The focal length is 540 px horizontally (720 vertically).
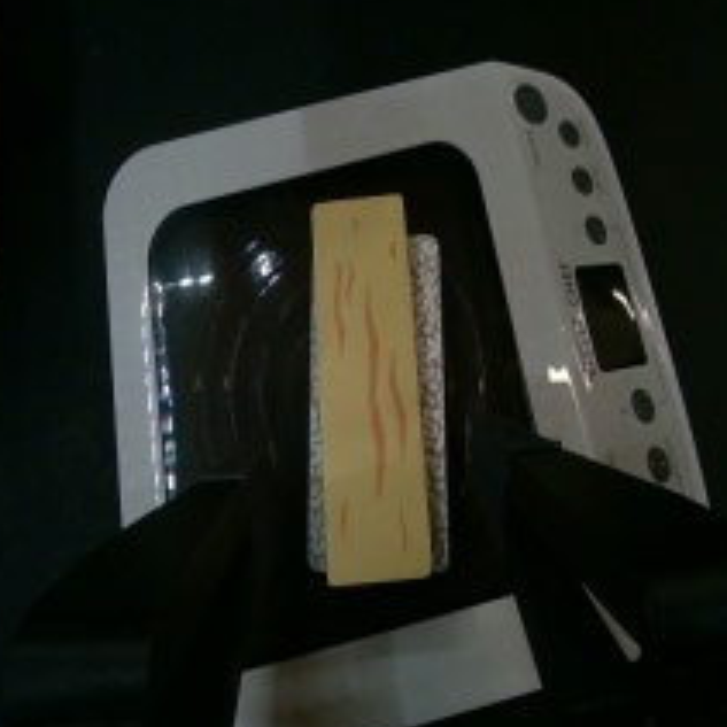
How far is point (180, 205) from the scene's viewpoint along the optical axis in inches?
6.74

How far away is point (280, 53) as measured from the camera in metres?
0.192

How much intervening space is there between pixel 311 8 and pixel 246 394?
0.360ft

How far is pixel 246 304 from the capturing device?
168mm

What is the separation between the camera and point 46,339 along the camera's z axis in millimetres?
175

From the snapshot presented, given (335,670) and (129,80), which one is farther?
(129,80)

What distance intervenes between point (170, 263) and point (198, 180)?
22mm

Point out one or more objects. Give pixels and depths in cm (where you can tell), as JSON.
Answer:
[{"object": "egg sushi", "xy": [377, 384]}, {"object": "white stove", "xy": [270, 177], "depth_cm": 17.2}]

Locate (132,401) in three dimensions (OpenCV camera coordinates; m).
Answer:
(-0.069, 0.009, 0.161)

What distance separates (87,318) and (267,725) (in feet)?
0.361

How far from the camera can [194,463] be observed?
0.525 ft

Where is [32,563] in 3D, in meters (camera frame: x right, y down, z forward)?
(-0.100, 0.045, 0.162)

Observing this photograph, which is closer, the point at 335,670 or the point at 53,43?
the point at 335,670

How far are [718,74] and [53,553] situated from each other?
0.249m

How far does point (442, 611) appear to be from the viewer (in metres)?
0.152

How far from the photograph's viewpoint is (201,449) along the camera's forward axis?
0.527ft

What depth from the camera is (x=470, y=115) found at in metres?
0.175
